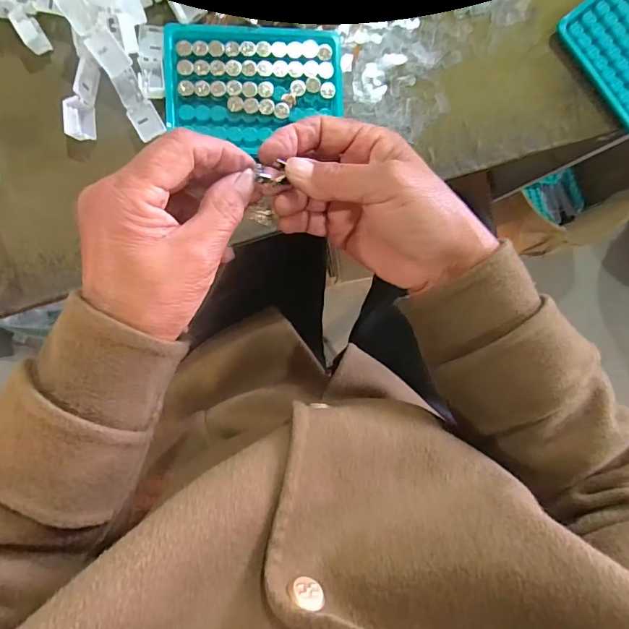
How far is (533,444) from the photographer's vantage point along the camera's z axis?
26.6 centimetres

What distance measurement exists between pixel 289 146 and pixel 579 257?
107.6cm

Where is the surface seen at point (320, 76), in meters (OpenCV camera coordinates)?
(0.005, -0.177, 0.325)

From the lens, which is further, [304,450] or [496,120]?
[496,120]

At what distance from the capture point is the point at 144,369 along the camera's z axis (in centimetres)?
21.9

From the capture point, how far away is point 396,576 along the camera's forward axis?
0.598ft

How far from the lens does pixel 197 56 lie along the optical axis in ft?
1.029

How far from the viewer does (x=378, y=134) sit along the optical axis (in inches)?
9.86

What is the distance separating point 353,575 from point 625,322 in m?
1.210

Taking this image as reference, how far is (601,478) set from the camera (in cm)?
25.7

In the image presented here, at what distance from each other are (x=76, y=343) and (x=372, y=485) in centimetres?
16.7

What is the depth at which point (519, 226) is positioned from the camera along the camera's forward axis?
0.837 m

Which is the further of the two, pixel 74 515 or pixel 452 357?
pixel 452 357

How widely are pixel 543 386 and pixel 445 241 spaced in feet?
0.330

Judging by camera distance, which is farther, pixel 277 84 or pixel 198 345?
pixel 198 345

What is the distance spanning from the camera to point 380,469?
0.786ft

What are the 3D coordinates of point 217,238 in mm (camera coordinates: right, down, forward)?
(-50, -39, 225)

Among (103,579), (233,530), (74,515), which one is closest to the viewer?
(103,579)

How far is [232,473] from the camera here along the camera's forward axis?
0.682 ft

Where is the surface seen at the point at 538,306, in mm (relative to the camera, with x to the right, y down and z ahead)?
(130, -5, 252)

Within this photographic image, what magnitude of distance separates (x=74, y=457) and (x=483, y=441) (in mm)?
239

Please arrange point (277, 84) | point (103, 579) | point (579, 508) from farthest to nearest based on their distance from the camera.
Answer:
point (277, 84), point (579, 508), point (103, 579)

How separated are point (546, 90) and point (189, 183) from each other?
314 millimetres
